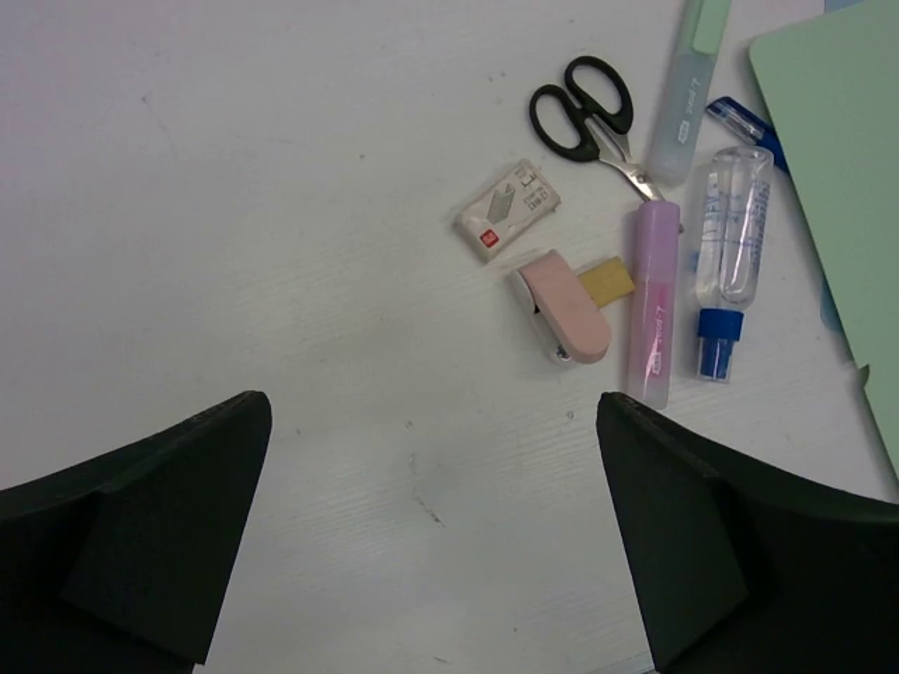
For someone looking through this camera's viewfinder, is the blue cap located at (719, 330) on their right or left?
right
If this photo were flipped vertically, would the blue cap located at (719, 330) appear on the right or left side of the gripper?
right
